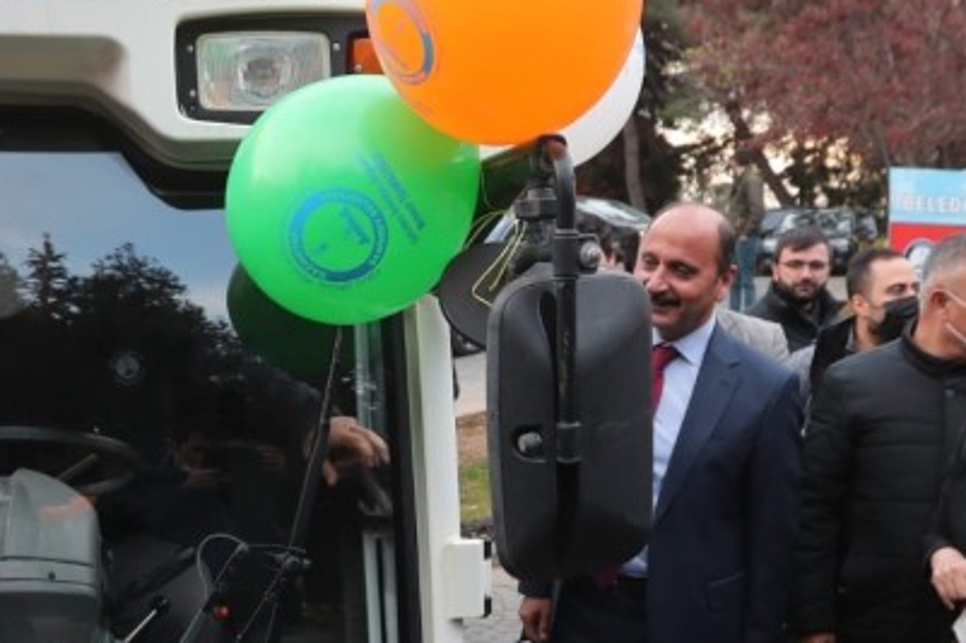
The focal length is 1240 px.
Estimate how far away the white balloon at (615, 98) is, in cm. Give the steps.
Edge pixels: (646, 60), (570, 160)
Real size ≈ 22.7 cm
Apparent size = sqrt((646 - 570)^2 + (160 - 60)^2) = 126 px
Depth = focal length * real size / apparent size = 1240 * 22.7 / 126 = 223.4 cm
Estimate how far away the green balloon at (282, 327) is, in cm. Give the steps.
Edge pixels: (225, 298), (351, 368)
Real size ≈ 26.5 cm
Apparent size = sqrt((351 - 225)^2 + (368 - 298)^2) = 144 px
Depth = focal length * real size / apparent size = 1240 * 26.5 / 144 = 228.2 cm
